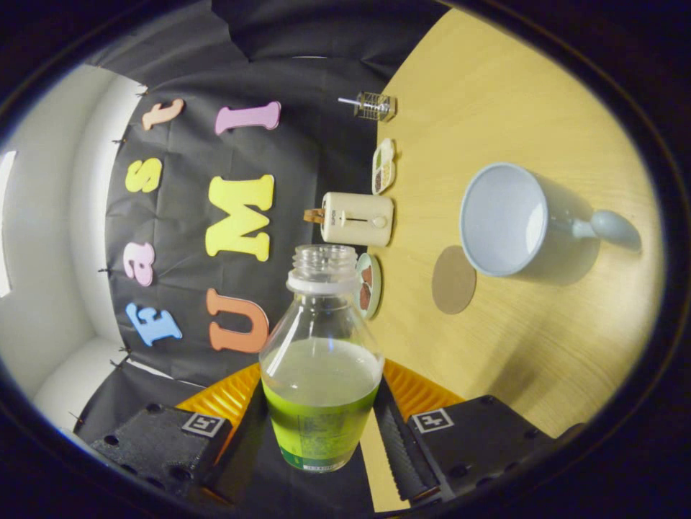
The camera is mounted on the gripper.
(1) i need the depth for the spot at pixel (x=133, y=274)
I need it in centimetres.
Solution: The spot at pixel (x=133, y=274) sits about 78.8 cm away.
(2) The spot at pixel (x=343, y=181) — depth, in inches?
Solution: Depth: 30.4 in.
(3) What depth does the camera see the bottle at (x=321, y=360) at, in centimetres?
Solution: That's 9.4 cm.
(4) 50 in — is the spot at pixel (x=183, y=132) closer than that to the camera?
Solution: Yes.
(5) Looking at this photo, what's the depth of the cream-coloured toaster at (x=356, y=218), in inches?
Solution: 19.7 in, roughly.
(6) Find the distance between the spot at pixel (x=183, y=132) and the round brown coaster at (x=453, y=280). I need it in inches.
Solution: 45.7 in or so.
